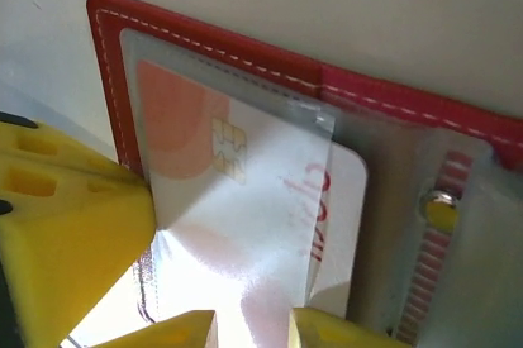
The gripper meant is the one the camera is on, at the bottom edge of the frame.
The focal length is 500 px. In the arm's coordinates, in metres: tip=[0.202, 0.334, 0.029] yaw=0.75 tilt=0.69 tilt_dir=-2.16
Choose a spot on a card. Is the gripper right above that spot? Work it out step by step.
Card: at (262, 194)
Going straight down, the gripper lands at: (279, 306)
Offset right in the image ≈ -0.006 m
Offset up in the image ≈ 0.026 m
Image right, in the arm's axes = (cos(yaw), sin(yaw)) = (cos(0.75), sin(0.75)) = (0.732, 0.682)
Image up, in the arm's axes = (-sin(yaw), cos(yaw)) = (-0.682, 0.732)
Move = offset right * image right + offset up * image up = -0.006 * (0.732, 0.682) + 0.026 * (-0.682, 0.732) = (-0.022, 0.015) m
Target = tip + move = (0.202, 0.334) + (-0.022, 0.015) = (0.180, 0.349) m
Distance to move = sqrt((-0.022)^2 + 0.015^2) = 0.027 m
Lined up (within 0.02 m)? 0.027 >= 0.02, so no
